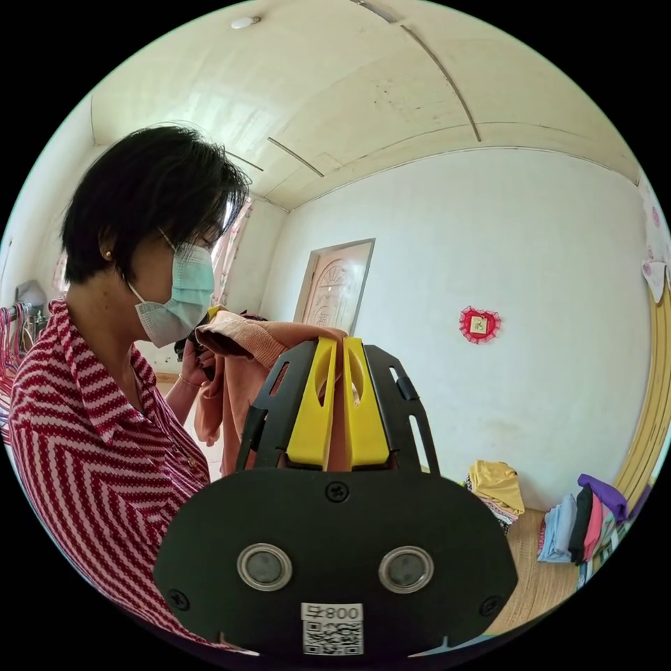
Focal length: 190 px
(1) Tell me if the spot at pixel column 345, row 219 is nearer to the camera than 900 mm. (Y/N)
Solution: N
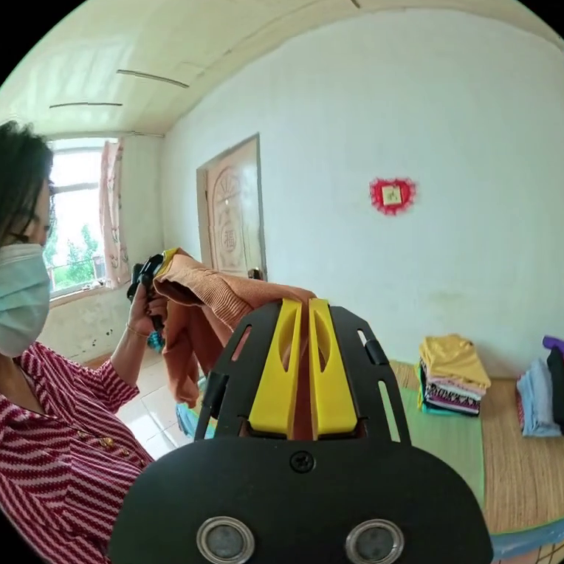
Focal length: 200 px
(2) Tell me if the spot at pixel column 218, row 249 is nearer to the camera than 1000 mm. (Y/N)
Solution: N
